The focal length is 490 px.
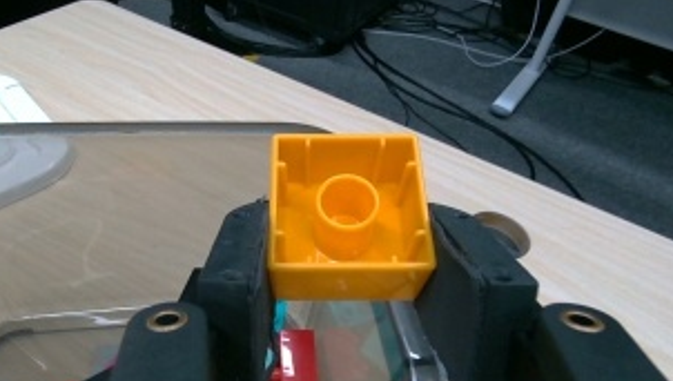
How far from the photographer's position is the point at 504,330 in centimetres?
7.6

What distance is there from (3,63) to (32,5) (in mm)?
910

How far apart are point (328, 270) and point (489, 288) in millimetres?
29

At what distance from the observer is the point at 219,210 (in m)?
0.259

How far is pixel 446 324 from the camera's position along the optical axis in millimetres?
86

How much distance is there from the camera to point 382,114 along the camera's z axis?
5.334 ft

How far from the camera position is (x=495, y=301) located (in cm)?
7.4

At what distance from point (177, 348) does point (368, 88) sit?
171.9cm

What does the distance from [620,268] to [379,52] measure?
5.423ft

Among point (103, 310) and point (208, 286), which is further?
point (103, 310)

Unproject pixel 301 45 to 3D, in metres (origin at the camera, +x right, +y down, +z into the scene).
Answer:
(-0.133, -0.547, 1.848)

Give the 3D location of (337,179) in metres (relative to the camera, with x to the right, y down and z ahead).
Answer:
(0.000, -0.002, 0.101)

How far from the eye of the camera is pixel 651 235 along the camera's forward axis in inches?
16.47

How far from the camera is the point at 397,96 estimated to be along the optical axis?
1.710 metres

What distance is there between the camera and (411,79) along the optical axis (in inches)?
71.26

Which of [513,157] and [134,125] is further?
[513,157]

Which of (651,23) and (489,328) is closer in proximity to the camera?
(489,328)

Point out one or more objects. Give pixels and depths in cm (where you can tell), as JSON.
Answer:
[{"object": "red brick", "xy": [293, 368], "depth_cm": 24.5}, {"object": "orange brick", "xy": [346, 215]}]
